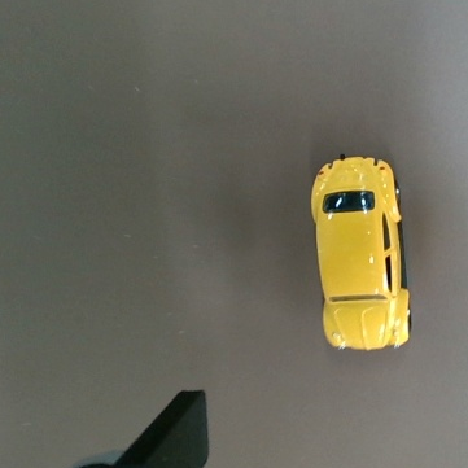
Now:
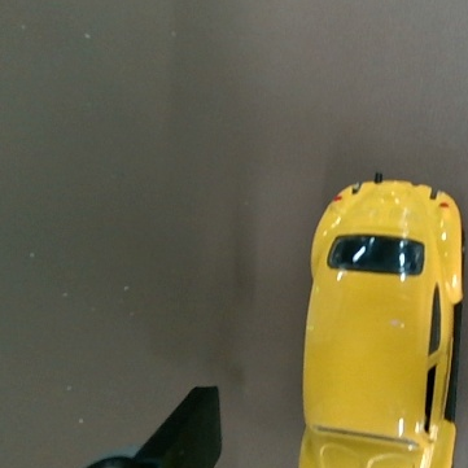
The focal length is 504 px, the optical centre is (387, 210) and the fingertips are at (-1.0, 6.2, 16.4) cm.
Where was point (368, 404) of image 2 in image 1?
[357, 281]
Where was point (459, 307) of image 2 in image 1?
[400, 224]
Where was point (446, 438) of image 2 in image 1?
[403, 296]
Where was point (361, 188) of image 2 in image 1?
[333, 164]
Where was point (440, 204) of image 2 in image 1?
[380, 168]
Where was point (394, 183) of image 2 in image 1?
[352, 158]
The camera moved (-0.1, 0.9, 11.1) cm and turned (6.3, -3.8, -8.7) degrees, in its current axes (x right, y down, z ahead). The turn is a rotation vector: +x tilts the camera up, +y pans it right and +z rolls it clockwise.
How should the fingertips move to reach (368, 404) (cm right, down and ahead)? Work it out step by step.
Match in image 1: (357, 281)
Lens distortion: small
With the camera's turn undone = (357, 281) rotated by (-6.3, 3.8, 8.7) degrees = (375, 335)
Parallax in y = 335 - 404 = -69 px
Pixels from centre = 335 - 210 = 125 px
Depth = (focal length · move down - pixels from centre · move ahead) / parallax = (504 · 0.9 - 125 · 11.1) / (-69) = (453.6 - 1387.5) / (-69) = -933.9 / (-69) = 13.5 cm
Right of the camera = (x - centre x) · depth / focal length = (368 - 387) · 13.5 / 504 = -0.5 cm
Down from the camera = (y - centre y) · depth / focal length = (404 - 210) · 13.5 / 504 = 5.2 cm
Offset = (right, down, depth) - fingertips = (-0.5, 5.2, 13.5) - (-1.0, 6.2, 16.4) = (0.5, -1.0, -2.9) cm
If I closed now, would that point be between the fingertips? maybe
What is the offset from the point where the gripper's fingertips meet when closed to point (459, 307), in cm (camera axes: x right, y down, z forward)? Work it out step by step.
Match in image 1: (400, 224)
Lens distortion: small
With the camera's turn undone = (400, 224) rotated by (-6.3, 3.8, 8.7) degrees = (427, 284)
Parallax in x = 427 - 459 = -32 px
Pixels from centre = 427 - 387 = 40 px
Depth = (focal length · move right - pixels from centre · move ahead) / parallax = (504 · (-0.1) - 40 · 11.1) / (-32) = (-50.4 - 444) / (-32) = -494.4 / (-32) = 15.4 cm
Right of the camera = (x - centre x) · depth / focal length = (459 - 387) · 15.4 / 504 = 2.2 cm
Down from the camera = (y - centre y) · depth / focal length = (307 - 210) · 15.4 / 504 = 3.0 cm
Offset = (right, down, depth) - fingertips = (2.2, 3.0, 15.4) - (-1.0, 6.2, 16.4) = (3.2, -3.2, -1.0) cm
If I closed now, would that point be between the fingertips? no
